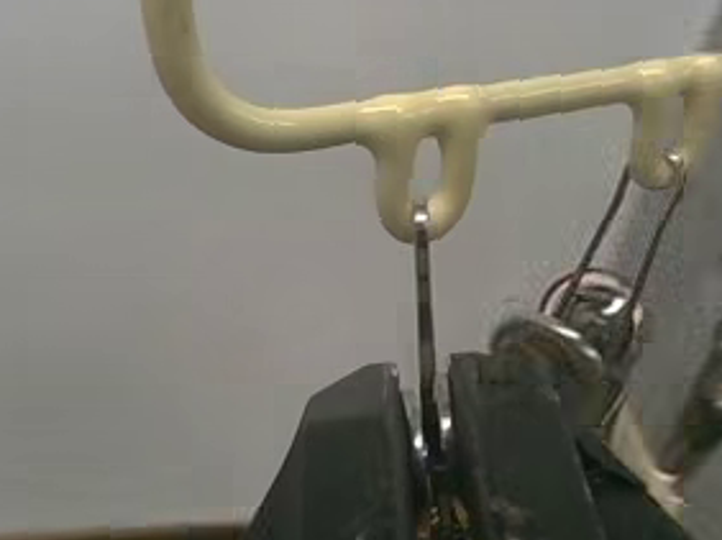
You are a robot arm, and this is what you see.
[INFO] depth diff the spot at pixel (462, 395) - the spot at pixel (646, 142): -57mm
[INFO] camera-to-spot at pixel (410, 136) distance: 115mm
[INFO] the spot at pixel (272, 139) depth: 113mm
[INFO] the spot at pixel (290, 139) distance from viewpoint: 113mm
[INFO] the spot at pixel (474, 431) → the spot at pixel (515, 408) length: 5mm
